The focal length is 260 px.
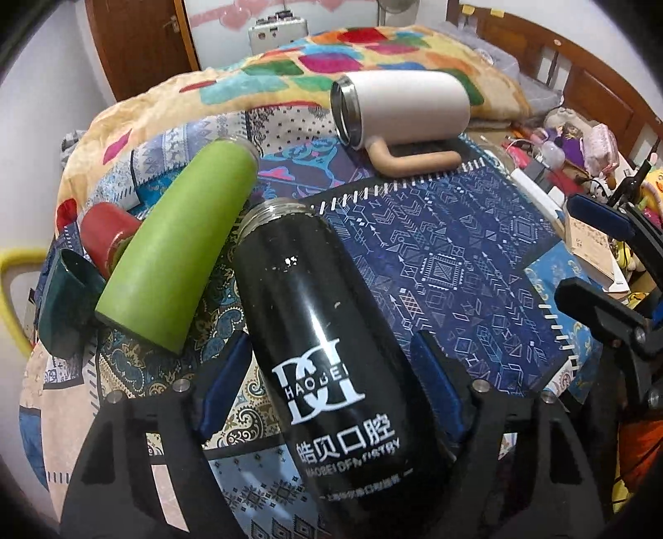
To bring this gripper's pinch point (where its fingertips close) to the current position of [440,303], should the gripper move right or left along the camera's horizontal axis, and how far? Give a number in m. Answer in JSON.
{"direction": "right", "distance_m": 0.070}

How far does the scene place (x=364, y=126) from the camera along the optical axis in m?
0.199

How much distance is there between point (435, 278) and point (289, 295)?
4.30 inches

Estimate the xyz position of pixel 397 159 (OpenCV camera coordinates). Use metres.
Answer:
(0.058, -0.096, 0.210)

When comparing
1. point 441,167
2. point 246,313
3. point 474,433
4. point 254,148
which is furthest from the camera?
point 441,167

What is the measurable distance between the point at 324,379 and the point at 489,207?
0.697 feet

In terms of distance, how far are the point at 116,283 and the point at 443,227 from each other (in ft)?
0.756

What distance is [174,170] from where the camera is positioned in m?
0.346

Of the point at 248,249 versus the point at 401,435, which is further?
the point at 248,249

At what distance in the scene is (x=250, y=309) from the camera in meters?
0.105

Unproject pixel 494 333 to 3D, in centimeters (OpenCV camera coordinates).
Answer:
(10.7, 4.4, 13.9)

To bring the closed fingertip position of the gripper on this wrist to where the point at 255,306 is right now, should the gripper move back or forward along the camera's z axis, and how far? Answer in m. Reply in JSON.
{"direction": "back", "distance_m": 0.028}

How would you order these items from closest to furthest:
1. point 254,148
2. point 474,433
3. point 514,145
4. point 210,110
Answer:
point 474,433
point 254,148
point 210,110
point 514,145

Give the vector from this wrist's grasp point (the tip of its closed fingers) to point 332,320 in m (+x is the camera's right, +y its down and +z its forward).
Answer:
(0.000, -0.016, -0.040)

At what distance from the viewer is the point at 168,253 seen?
0.418 ft

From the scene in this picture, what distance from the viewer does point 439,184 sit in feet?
0.707

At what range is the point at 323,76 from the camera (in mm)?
473

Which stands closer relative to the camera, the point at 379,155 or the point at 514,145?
the point at 379,155

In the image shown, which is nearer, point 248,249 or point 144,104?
point 248,249

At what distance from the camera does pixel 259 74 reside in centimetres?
43.7

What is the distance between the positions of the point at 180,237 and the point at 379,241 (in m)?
0.136

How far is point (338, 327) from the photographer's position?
3.50 inches

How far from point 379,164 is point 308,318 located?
172 mm

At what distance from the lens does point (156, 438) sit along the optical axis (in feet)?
0.367

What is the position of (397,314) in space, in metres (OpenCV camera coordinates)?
(0.040, 0.029, 0.152)

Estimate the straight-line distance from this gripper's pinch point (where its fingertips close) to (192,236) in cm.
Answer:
10.3

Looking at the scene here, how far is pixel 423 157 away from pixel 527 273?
13.9cm
